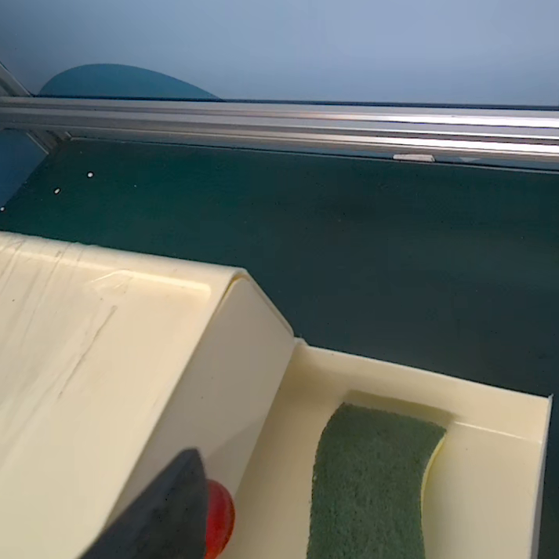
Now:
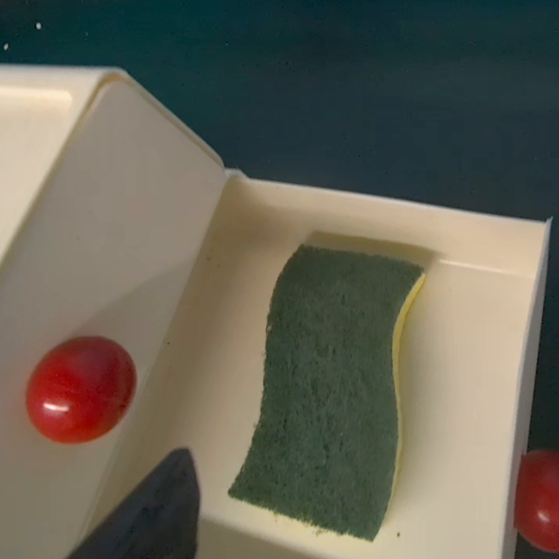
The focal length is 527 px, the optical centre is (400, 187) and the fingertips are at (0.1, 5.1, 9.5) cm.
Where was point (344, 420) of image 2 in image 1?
out of view
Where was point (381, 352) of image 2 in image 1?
[411, 504]
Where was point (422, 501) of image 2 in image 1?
out of view
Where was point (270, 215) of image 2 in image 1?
[316, 375]
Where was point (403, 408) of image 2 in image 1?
[429, 557]
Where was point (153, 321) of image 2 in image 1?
[236, 468]
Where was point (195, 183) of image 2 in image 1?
[275, 353]
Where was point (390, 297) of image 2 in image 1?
[419, 454]
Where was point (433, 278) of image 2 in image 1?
[452, 438]
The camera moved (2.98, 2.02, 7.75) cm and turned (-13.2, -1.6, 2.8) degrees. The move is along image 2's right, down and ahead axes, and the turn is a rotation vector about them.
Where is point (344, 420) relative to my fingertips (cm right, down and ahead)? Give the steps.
Same point in image 1: out of view, so can't triangulate
Depth ≈ 24.1 cm
Right of the camera ≈ -2.5 cm
Down from the camera ≈ 10.0 cm
Offset = (right, down, depth) − fingertips = (-2.5, 10.0, 24.1) − (0.1, 5.1, 9.5) = (-2.6, 4.9, 14.6) cm
Between the fingers? no
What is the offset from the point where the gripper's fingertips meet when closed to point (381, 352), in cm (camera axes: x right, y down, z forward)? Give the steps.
Same point in image 1: (411, 504)
Lens distortion: small
Corrected for the turn = (411, 504) rotated by (13.2, 1.6, -2.8) degrees = (435, 356)
Shift in x = 435 − 381 = 54 px
Pixels from centre = 435 − 400 = 35 px
Depth = (focal length × move right − pixels from centre × move ahead) ÷ shift = (527 × 2.98 − 35 × 7.75) ÷ 54 = (1570.46 − 271.25) ÷ 54 = 1299.21 ÷ 54 = 24.1 cm
Right of the camera ≈ -0.9 cm
Down from the camera ≈ 7.0 cm
Offset = (right, down, depth) − fingertips = (-0.9, 7.0, 24.1) − (0.1, 5.1, 9.5) = (-1.0, 1.9, 14.6) cm
Between the fingers? no
